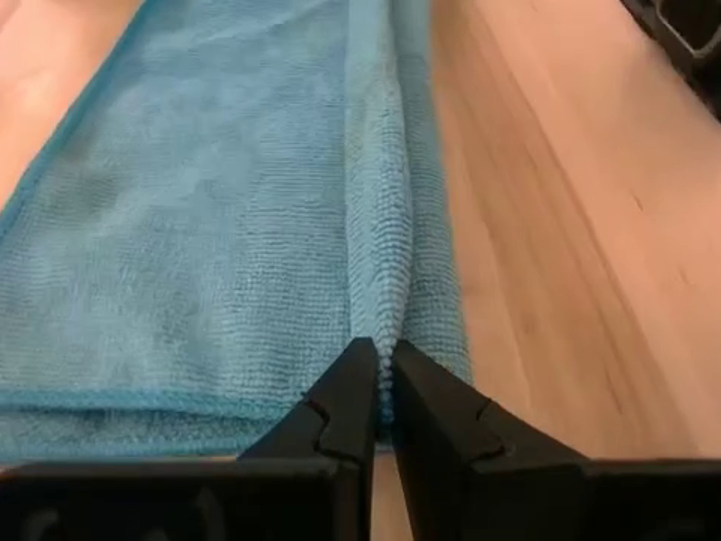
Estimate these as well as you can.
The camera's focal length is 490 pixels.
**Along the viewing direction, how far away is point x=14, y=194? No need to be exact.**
roughly 16 cm

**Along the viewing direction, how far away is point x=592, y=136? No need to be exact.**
roughly 18 cm

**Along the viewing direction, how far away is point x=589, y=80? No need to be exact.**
roughly 20 cm

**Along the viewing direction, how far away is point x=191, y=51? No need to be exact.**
roughly 21 cm

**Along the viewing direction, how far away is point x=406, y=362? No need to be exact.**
roughly 9 cm

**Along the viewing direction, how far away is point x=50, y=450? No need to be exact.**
roughly 11 cm

